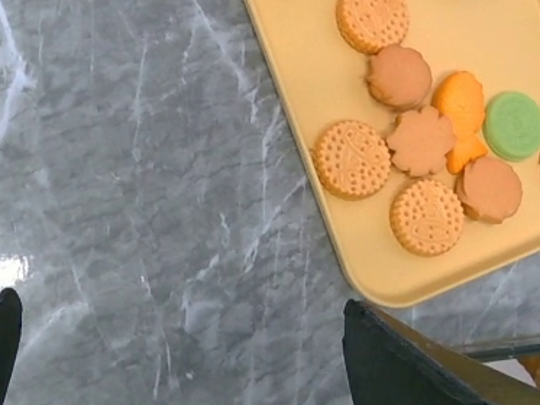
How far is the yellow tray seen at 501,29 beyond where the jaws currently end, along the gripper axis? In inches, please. 11.0 inches
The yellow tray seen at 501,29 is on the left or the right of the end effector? Right
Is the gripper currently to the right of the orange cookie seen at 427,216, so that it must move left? No
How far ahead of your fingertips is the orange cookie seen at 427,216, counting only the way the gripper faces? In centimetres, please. 15.3 centimetres
